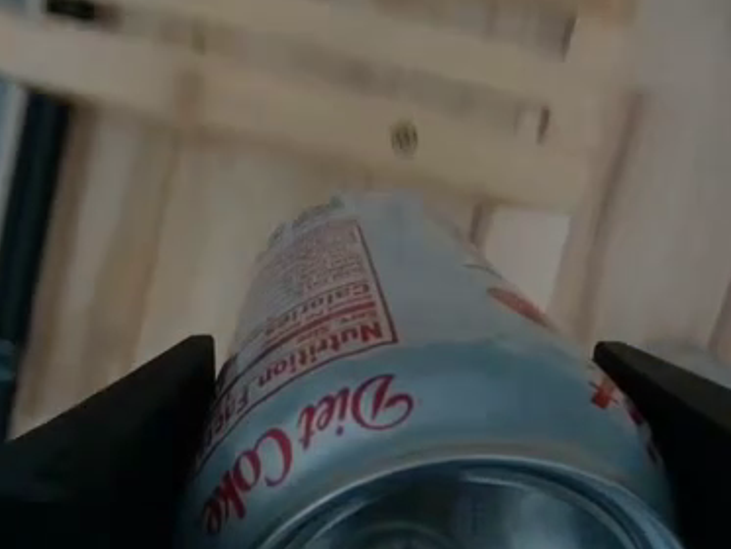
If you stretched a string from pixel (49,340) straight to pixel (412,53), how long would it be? roughly 11.8 in
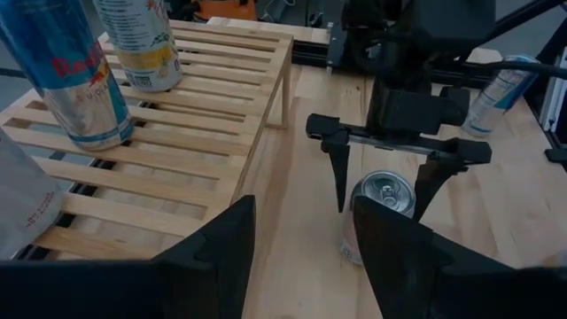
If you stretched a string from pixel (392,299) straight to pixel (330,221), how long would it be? roughly 13.0 in
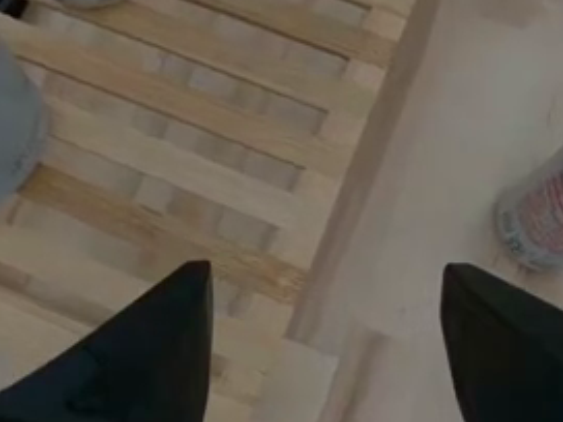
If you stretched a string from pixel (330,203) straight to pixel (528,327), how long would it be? roughly 7.4 in
